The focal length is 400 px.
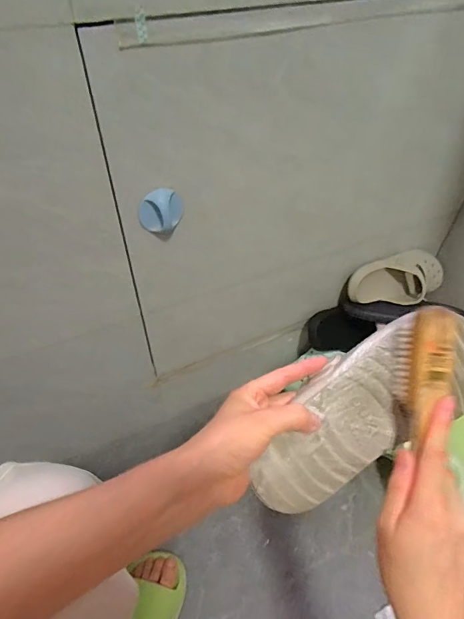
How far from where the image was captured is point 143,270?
1.927 feet

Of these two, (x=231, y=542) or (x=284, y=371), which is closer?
(x=284, y=371)

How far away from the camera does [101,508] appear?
28.2 centimetres

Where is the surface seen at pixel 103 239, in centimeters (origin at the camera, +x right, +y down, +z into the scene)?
(-16.7, -9.2, 52.1)

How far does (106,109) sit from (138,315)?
314mm

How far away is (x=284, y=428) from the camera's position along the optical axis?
12.35 inches

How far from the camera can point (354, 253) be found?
82.2cm

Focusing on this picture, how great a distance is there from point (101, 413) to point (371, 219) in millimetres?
651

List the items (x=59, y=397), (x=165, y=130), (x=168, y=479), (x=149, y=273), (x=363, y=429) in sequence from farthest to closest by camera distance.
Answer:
1. (x=59, y=397)
2. (x=149, y=273)
3. (x=165, y=130)
4. (x=363, y=429)
5. (x=168, y=479)

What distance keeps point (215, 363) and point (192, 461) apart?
1.767 ft

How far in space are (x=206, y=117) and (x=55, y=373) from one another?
0.470m

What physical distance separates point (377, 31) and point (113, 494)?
58.7cm

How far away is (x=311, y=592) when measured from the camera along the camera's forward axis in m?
0.691

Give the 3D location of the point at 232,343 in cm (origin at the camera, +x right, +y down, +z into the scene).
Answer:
(0.1, 6.9, 81.6)

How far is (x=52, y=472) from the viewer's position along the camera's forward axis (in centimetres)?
38.4

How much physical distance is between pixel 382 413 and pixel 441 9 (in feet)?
1.725

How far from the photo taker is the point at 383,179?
716mm

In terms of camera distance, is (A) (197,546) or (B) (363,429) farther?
(A) (197,546)

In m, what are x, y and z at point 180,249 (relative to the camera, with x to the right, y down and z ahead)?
(-0.078, -0.091, 0.601)

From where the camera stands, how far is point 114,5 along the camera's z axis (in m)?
0.363

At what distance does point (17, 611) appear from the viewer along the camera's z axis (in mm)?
255

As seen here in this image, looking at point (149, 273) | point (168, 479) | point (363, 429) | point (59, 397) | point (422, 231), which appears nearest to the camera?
point (168, 479)
